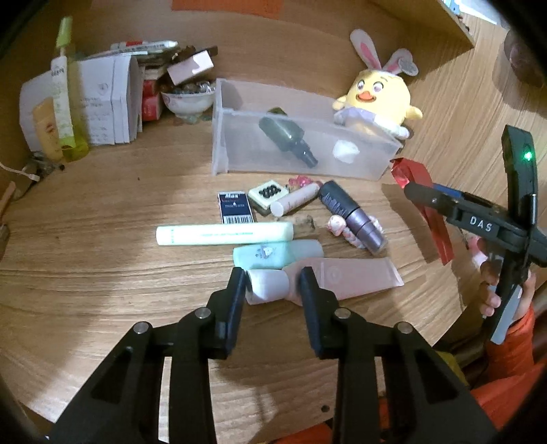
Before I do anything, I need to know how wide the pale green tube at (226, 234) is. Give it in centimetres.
1.5 centimetres
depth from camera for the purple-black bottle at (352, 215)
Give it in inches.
7.6 inches
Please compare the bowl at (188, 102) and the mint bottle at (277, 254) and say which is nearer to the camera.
The mint bottle
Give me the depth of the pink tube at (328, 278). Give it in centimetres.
13.9 centimetres
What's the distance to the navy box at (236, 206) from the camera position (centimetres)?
19.1 centimetres
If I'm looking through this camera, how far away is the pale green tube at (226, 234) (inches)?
6.1 inches
